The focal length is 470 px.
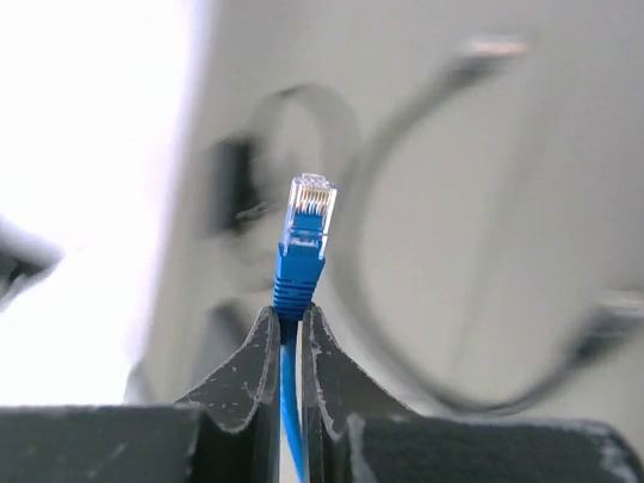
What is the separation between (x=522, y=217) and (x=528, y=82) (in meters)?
0.08

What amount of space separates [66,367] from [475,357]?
82.7cm

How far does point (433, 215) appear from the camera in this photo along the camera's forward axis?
329mm

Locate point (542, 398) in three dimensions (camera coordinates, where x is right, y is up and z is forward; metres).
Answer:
(0.119, -0.085, 0.252)

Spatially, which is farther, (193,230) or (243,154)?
(193,230)

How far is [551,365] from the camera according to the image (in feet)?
0.82

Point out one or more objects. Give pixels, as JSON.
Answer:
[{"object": "blue cable", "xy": [289, 394]}]

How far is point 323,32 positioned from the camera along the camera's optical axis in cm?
47.3

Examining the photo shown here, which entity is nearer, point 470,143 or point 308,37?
point 470,143

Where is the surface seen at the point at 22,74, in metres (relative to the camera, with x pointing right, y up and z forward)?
(-0.436, 0.243, 0.664)

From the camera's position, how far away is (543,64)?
0.904 ft

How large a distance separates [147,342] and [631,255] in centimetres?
87.8

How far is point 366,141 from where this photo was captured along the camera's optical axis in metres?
0.40

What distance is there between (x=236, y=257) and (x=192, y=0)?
1.463ft

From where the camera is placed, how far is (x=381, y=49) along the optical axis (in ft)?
1.30

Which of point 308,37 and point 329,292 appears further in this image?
point 308,37

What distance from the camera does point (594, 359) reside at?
9.18 inches

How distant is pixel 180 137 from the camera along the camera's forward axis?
0.81 m
